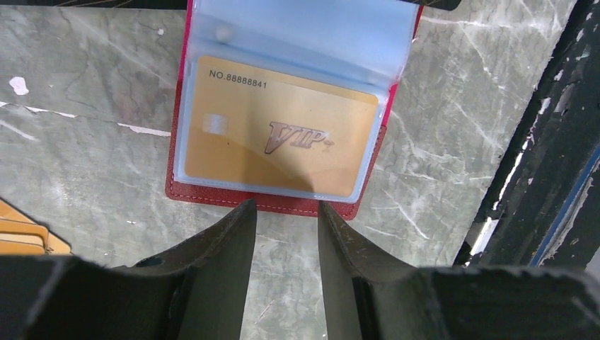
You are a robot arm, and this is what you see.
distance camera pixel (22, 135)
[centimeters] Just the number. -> 12.9
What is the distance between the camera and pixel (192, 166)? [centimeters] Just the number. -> 14.0
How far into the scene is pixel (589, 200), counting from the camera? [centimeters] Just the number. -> 21.9
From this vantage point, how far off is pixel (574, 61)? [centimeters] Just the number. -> 17.9
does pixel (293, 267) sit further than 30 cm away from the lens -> no
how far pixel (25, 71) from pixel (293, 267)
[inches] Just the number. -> 6.3
